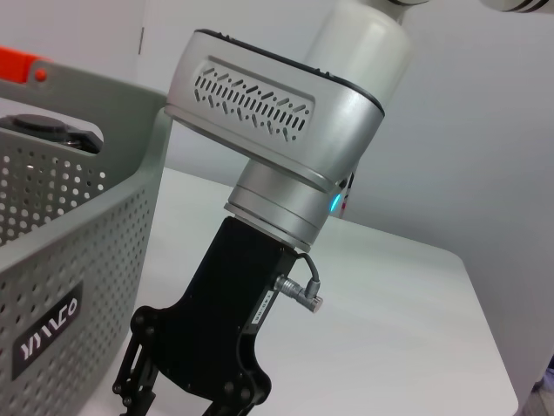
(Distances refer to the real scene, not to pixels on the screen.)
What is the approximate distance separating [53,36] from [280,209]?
736 mm

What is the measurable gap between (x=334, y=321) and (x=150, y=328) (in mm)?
287

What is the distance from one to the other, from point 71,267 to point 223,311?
0.267 ft

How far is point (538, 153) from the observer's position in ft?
2.706

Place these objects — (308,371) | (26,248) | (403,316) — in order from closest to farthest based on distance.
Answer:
(26,248), (308,371), (403,316)

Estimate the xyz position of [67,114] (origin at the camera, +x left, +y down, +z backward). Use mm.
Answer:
(163, -73, -415)

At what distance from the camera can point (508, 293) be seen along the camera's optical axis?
0.899 meters

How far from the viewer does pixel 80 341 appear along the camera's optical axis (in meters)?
0.297

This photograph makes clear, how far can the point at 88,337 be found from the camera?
310 millimetres

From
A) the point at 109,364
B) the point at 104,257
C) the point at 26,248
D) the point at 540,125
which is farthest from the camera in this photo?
the point at 540,125

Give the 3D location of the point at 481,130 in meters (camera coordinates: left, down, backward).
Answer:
(-0.316, -0.120, -0.833)

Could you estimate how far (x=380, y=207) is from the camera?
89.9 cm

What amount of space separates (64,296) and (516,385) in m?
0.907

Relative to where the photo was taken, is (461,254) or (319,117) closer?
(319,117)

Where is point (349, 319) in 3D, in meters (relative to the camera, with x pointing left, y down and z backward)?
(-0.077, 0.118, -0.562)

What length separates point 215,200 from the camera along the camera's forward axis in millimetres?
814

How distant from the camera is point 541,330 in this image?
0.908 meters

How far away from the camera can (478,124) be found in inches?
32.72

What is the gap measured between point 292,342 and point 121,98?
263mm

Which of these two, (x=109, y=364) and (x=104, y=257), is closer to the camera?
(x=104, y=257)

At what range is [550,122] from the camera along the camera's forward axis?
0.810m

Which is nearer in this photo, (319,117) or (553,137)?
(319,117)

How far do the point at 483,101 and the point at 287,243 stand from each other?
644mm
